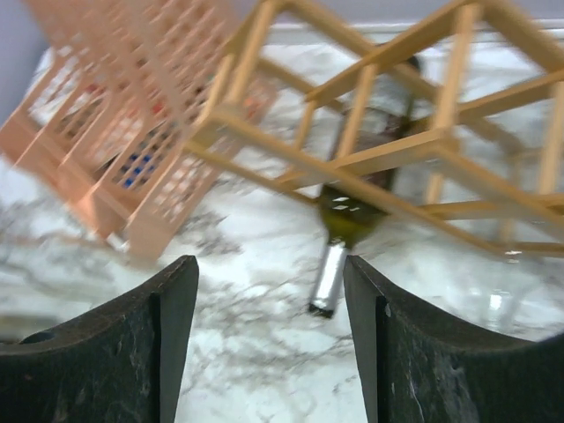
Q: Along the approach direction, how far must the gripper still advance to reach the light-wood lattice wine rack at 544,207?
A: The light-wood lattice wine rack at 544,207 is 84 mm ahead.
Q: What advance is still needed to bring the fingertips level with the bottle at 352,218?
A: 155 mm more.
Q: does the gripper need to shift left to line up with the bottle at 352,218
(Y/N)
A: N
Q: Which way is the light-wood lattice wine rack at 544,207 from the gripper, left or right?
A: That's right.
